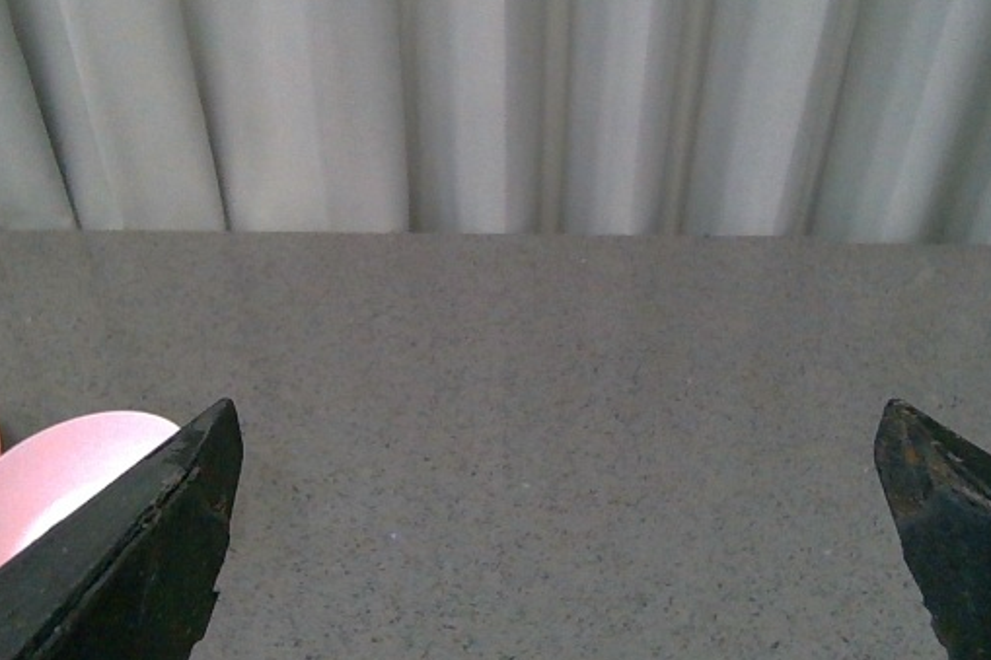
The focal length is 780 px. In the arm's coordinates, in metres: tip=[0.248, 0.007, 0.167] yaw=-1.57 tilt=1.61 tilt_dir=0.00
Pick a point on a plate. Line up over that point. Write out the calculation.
Plate: at (65, 464)
Going straight down, the gripper lands: below the image
Offset right in the image ≈ -0.254 m
Offset up in the image ≈ 0.254 m
Image right, in the arm's axes = (cos(yaw), sin(yaw)) = (cos(-1.57), sin(-1.57)) = (0.001, -1.000)
Image up, in the arm's axes = (-sin(yaw), cos(yaw)) = (1.000, 0.001)
Move = offset right * image right + offset up * image up = -0.254 * (0.001, -1.000) + 0.254 * (1.000, 0.001) = (0.254, 0.254) m
New position = tip + move = (0.248, 0.007) + (0.254, 0.254) = (0.502, 0.261) m
Length of the move = sqrt(0.254^2 + 0.254^2) = 0.359 m
Lined up before the move (within 0.02 m)? 0.359 >= 0.02, so no
